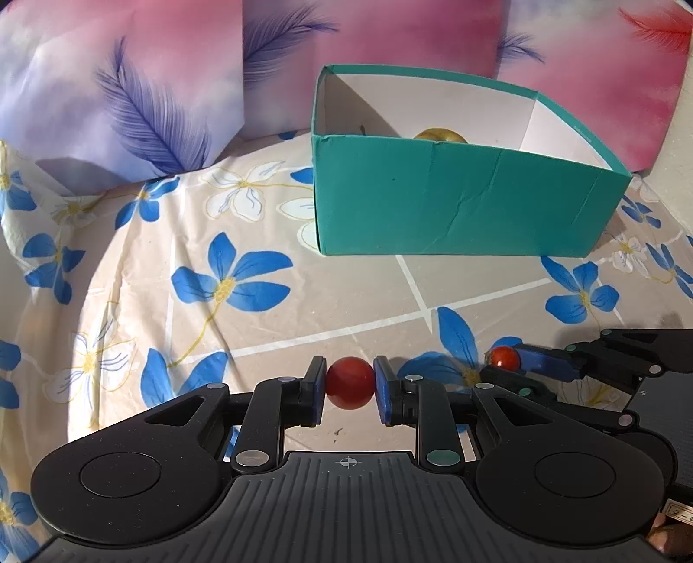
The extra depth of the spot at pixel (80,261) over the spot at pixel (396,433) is 8 centimetres.
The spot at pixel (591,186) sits 20 centimetres from the camera.
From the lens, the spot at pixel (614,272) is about 26 centimetres away.
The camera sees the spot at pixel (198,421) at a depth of 7 centimetres.
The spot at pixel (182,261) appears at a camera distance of 26 centimetres.
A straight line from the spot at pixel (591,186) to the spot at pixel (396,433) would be 24 centimetres long.
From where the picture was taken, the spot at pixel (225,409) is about 9 centimetres away.
